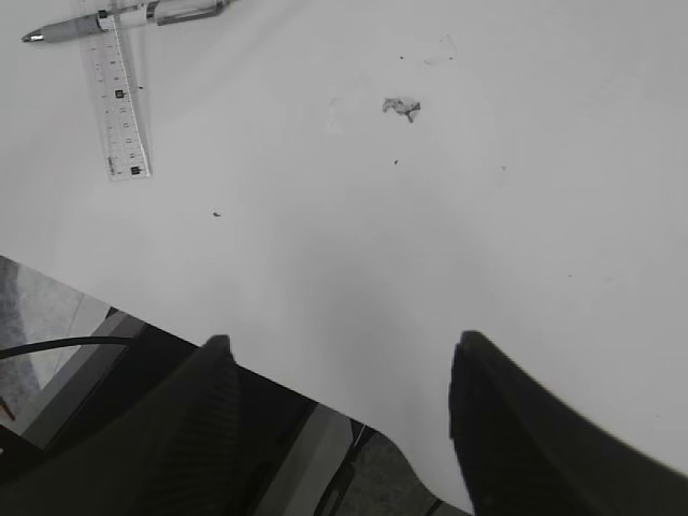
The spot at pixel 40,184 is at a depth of 36.3 cm.
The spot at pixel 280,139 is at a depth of 34.7 cm.
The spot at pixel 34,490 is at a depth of 6.5 cm.
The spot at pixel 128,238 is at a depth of 36.1 cm.
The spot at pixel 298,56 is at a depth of 34.2 cm.
